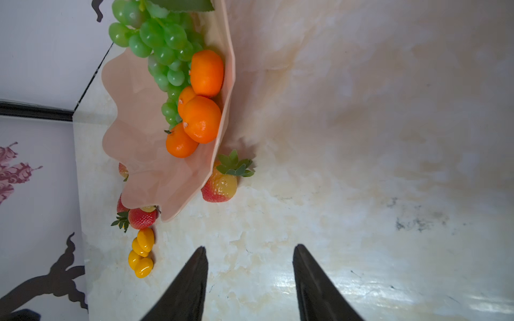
Exercise: find the lateral displacement from the fingertips to the fruit bowl at (166, 178).
[A] left: 10.9 cm
[B] right: 10.9 cm
A
Looking down the gripper's axis, how far ahead of the tips is the tangerine at (206, 74)?
[A] 1.4 cm
[B] 12.8 cm
[C] 2.9 cm
[D] 6.1 cm
B
side-to-side offset of the tangerine at (206, 74) from fingertips
[A] right: 4.6 cm
[B] left: 4.6 cm
B
how much further forward from the jaw tips to the strawberry at (218, 191)
[A] 4.2 cm
[B] 18.3 cm
[C] 8.8 cm
[D] 38.2 cm
C
Sideways move to line up with the strawberry at (218, 191), please.
[A] right: 3.5 cm
[B] left: 3.5 cm
B
